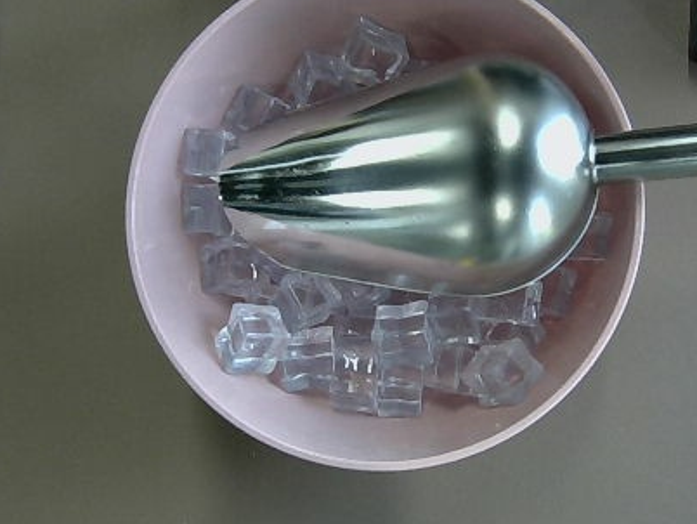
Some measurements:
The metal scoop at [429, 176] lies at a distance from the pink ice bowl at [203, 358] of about 4.7 inches.
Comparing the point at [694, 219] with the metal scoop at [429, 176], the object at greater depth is the point at [694, 219].
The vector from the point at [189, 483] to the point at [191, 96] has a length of 7.6 inches.
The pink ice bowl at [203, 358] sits 13.1 inches from the camera.
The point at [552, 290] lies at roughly 13.4 inches from the camera.
